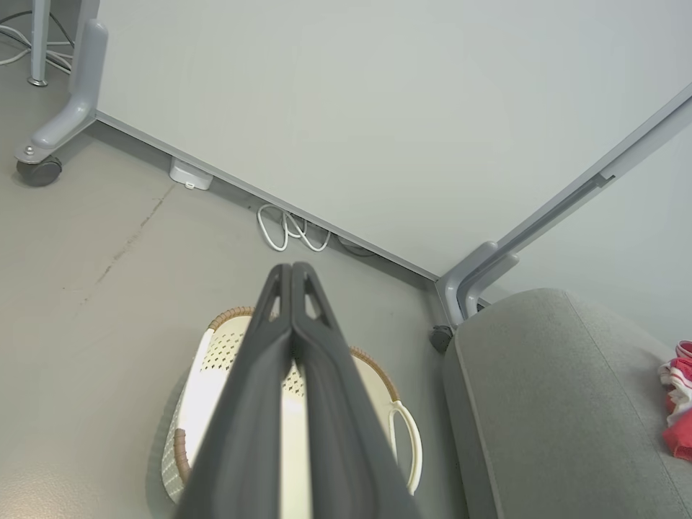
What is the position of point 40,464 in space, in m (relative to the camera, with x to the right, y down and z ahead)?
(-0.336, 0.230, 0.345)

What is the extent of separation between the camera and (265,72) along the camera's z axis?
61.0 centimetres

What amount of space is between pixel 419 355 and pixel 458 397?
6.42 inches

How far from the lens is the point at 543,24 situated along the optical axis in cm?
58.8

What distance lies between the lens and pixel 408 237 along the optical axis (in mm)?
895

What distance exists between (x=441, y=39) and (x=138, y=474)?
779 mm

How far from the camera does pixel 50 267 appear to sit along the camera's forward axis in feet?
1.56

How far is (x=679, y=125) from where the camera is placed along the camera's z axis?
0.72 metres

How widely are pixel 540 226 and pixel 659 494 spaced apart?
0.59m

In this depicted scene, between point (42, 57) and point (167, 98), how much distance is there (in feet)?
1.17

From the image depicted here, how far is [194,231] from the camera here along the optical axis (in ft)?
2.28

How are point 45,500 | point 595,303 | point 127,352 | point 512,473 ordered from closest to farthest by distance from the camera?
point 45,500
point 127,352
point 512,473
point 595,303

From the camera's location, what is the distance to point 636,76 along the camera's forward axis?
65.3cm

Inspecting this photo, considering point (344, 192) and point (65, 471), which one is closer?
point (65, 471)

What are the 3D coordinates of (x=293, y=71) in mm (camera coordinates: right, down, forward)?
(-93, -339, 613)

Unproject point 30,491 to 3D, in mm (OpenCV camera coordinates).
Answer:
(-332, 250, 326)

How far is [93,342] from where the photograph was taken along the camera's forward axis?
45.4cm

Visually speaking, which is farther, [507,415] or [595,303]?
[595,303]

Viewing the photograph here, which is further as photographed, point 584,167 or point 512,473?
point 584,167

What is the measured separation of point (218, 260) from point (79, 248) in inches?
9.55

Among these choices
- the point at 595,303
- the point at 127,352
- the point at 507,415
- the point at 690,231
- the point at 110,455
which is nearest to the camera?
the point at 110,455

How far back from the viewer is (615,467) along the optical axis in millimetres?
451

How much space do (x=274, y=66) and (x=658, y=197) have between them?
862mm
